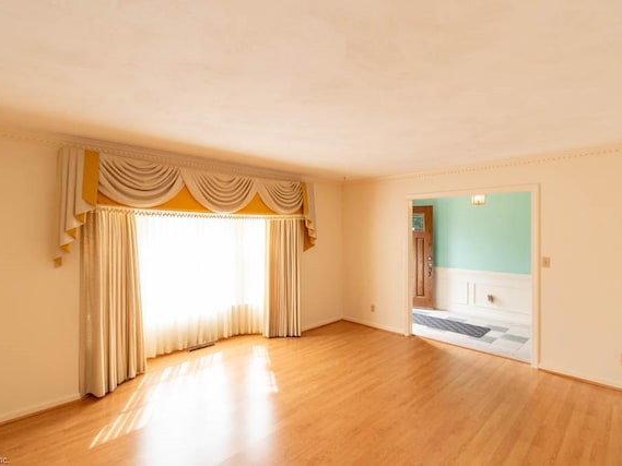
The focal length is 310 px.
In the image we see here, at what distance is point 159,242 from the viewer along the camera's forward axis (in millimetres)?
3947

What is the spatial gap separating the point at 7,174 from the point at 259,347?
321cm

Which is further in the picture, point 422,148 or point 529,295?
point 529,295

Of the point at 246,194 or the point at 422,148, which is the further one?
the point at 246,194

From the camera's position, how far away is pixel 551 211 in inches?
137

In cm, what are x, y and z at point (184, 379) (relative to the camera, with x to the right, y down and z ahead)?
(-136, 158, 341)

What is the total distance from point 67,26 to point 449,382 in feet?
13.2

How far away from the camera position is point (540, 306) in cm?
355

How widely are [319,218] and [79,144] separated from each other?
3.35 m

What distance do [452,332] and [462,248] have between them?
1927 millimetres

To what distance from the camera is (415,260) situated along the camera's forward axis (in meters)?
6.69

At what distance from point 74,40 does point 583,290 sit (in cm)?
462

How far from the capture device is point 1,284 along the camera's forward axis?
2.70 m

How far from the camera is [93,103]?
2173mm

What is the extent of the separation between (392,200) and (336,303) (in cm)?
210

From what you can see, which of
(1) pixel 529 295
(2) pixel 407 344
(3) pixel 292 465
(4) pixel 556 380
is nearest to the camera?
(3) pixel 292 465

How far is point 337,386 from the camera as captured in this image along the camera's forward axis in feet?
10.6

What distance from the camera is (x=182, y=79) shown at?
1.80 meters

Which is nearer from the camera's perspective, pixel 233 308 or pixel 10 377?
pixel 10 377

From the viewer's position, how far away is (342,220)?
570 cm

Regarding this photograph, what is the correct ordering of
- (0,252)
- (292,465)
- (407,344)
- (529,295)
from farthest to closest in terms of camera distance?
1. (529,295)
2. (407,344)
3. (0,252)
4. (292,465)

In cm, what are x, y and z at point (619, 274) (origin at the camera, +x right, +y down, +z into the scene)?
(310, 42, 308)

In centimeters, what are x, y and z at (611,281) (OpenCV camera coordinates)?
(306, 49, 312)
